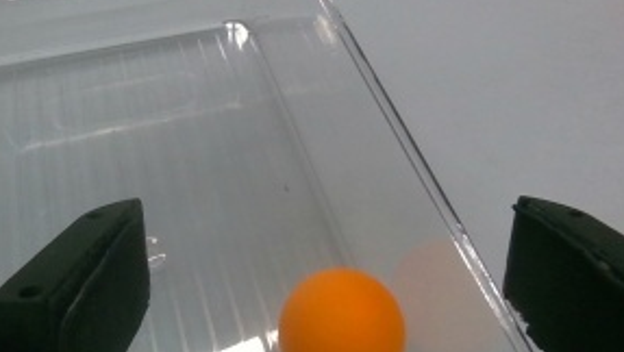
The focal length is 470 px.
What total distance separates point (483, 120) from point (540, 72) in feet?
0.177

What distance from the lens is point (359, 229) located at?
20.3cm

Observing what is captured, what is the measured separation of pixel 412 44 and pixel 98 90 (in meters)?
0.169

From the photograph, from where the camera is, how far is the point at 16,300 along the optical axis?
0.062 m

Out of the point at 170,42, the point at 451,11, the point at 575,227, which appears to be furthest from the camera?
the point at 451,11

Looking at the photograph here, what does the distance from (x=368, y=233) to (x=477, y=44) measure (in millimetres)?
142

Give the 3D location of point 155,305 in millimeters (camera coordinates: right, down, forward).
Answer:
(-60, 50, 176)

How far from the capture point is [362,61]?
25.9 centimetres

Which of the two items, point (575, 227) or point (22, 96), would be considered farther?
point (22, 96)

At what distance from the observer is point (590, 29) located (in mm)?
295

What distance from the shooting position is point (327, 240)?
19.9 cm

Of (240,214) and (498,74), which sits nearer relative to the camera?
(240,214)

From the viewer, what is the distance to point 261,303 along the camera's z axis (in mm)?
182

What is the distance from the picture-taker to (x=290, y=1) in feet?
0.917

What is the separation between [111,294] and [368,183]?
15.1 centimetres

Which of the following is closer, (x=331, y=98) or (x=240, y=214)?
(x=240, y=214)

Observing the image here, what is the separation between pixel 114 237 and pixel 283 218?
0.123m

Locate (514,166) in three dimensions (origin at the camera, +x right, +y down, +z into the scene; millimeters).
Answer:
(96, -4, 232)

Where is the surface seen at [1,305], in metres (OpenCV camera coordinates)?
(-0.043, 0.018, 0.062)

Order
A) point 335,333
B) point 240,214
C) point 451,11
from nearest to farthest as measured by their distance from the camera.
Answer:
point 335,333 → point 240,214 → point 451,11

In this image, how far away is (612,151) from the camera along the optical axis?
244 millimetres

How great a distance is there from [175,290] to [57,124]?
0.102m

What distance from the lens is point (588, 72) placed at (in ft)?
0.899
